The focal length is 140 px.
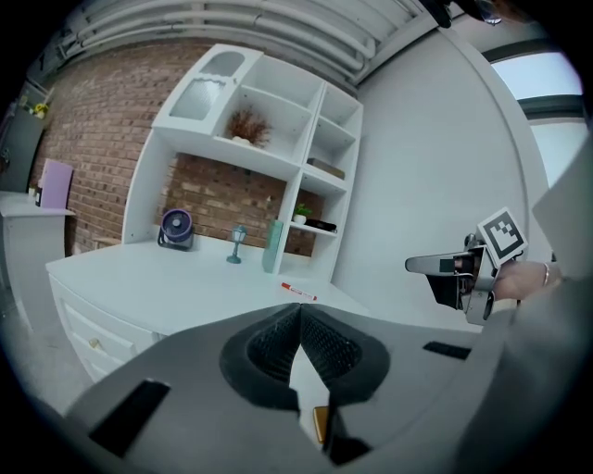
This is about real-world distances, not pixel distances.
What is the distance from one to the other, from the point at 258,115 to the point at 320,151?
45.9 cm

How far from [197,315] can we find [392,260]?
770 millimetres

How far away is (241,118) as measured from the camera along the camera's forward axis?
1.772 ft

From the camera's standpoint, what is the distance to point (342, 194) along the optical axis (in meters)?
0.724

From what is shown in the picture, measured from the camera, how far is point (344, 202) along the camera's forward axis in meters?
0.698

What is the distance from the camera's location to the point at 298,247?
973mm

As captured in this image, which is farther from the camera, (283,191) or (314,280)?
(283,191)

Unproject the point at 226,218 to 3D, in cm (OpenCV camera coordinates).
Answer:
(-42.6, -9.7, 77.9)

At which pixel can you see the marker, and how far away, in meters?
(298,292), 0.493 meters

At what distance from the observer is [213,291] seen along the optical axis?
0.346m

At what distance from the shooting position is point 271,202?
0.872m

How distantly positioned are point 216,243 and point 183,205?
0.307 meters

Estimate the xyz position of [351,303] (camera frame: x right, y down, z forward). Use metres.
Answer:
(0.209, 0.267, 0.496)

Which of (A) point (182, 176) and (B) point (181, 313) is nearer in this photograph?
(B) point (181, 313)

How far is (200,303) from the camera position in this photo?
274 millimetres

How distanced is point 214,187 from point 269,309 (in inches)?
33.75

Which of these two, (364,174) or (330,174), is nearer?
(330,174)

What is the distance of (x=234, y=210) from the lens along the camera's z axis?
792 mm
